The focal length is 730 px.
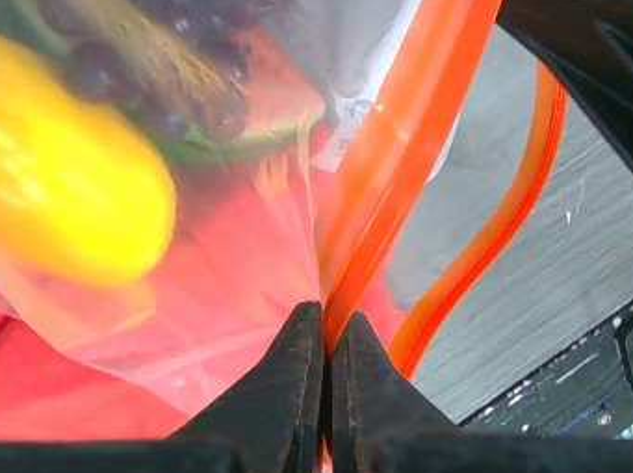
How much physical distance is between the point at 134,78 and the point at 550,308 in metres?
0.33

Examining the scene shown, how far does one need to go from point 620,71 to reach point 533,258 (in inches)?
12.18

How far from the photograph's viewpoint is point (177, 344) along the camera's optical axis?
0.987 feet

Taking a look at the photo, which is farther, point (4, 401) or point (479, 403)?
point (479, 403)

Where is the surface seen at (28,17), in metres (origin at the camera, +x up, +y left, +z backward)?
(0.079, 0.104, -0.265)

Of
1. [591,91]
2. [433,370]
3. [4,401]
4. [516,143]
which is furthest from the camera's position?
[433,370]

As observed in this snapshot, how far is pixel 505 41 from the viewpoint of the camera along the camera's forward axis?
407 mm

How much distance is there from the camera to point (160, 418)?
1.020ft

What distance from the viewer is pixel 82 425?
0.977 feet

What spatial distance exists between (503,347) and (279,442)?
0.43 meters

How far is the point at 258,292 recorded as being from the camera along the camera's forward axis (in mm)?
305

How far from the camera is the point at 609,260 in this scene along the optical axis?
501mm

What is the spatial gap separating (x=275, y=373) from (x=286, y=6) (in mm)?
256

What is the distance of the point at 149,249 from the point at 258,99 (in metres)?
0.09

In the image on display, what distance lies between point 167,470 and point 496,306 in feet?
1.50

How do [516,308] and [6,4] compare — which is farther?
[516,308]

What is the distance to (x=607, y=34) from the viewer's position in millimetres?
165

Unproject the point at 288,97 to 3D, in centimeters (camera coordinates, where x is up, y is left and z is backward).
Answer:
(6.1, 1.2, -31.9)

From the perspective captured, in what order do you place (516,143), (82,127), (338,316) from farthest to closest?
(516,143) → (82,127) → (338,316)

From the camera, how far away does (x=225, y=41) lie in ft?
1.02

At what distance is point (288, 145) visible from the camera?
0.31m

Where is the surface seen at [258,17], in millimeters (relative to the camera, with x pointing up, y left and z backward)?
(96, 25, -318)

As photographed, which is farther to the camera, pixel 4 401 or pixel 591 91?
pixel 4 401
